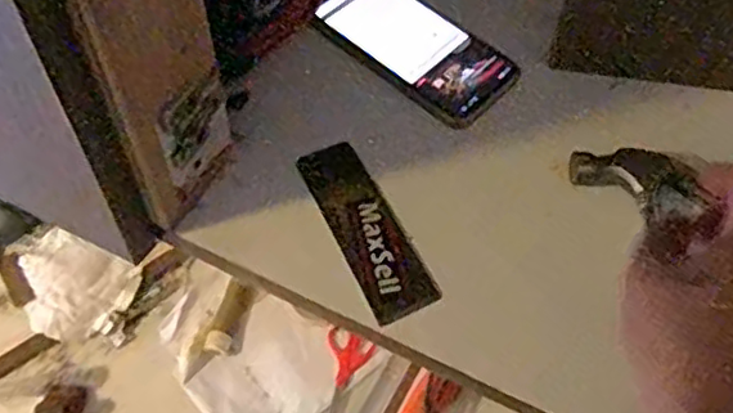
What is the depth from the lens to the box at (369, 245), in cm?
49.6
